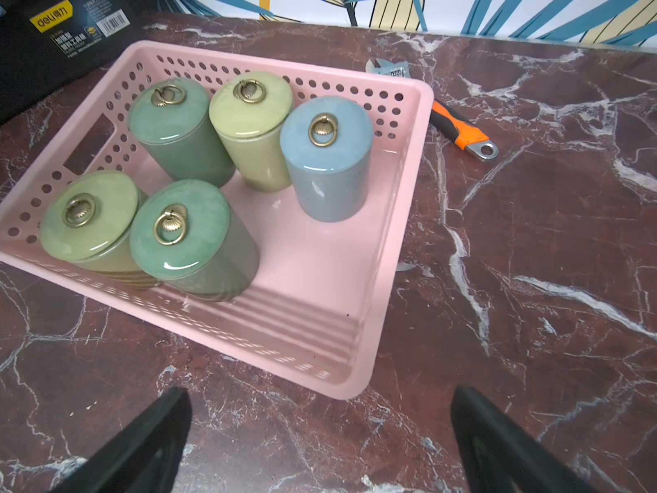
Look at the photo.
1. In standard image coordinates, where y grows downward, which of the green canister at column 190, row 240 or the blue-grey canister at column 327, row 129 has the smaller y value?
the blue-grey canister
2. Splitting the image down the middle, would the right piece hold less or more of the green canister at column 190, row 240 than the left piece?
less
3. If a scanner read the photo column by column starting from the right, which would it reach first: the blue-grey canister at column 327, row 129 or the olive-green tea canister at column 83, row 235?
the blue-grey canister
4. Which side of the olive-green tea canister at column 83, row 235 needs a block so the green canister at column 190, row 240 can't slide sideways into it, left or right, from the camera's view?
right
